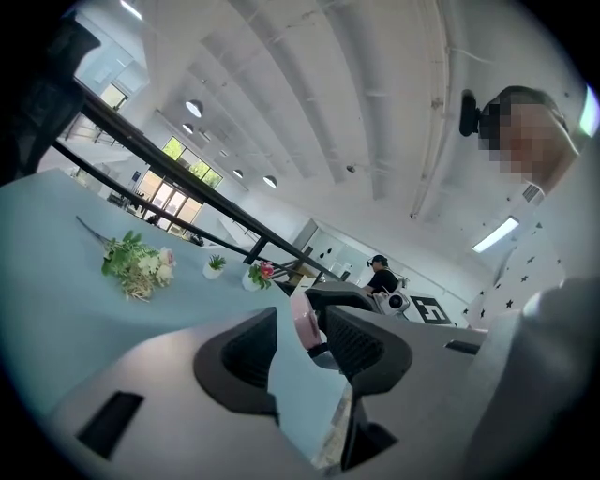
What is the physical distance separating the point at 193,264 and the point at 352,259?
207.17 inches

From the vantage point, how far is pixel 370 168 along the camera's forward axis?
2916 millimetres

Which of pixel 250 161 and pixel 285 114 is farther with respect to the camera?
pixel 250 161

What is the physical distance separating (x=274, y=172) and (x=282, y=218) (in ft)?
7.478

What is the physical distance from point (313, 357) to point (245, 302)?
1.452 ft

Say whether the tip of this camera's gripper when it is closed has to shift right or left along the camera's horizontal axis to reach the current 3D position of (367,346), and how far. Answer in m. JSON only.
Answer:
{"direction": "right", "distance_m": 0.024}

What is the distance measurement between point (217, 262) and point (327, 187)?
502.8cm

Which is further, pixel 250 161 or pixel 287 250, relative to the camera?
pixel 250 161

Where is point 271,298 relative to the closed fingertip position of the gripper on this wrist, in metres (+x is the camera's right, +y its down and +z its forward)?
(-0.153, 0.242, 0.540)

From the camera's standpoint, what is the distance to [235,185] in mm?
6437

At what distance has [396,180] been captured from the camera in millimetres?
2912

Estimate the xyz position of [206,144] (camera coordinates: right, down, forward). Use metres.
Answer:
(-3.721, -3.679, 4.363)

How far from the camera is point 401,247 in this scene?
3.185m

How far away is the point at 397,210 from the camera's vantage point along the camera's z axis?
3537mm

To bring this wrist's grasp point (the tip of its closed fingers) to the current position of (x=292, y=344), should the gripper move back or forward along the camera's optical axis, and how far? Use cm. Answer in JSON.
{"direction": "forward", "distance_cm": 29.8}

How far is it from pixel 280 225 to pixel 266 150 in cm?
293.6

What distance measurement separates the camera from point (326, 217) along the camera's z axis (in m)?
4.576

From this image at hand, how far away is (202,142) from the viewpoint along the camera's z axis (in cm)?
424.9

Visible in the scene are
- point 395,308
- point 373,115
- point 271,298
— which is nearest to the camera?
point 395,308

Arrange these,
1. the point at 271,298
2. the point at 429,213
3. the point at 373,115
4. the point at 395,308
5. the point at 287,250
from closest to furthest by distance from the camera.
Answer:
the point at 395,308 → the point at 271,298 → the point at 287,250 → the point at 373,115 → the point at 429,213

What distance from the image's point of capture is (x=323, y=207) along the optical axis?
186.43 inches

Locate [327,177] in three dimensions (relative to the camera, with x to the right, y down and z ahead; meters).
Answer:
(0.938, -2.156, 4.768)

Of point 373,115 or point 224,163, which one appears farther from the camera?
point 224,163

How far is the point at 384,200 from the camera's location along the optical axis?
12.521 ft

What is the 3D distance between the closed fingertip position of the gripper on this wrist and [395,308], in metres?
0.123

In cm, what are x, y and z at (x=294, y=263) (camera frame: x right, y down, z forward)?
(-18.5, 74.2, 400.6)

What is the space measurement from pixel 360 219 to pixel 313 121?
2929mm
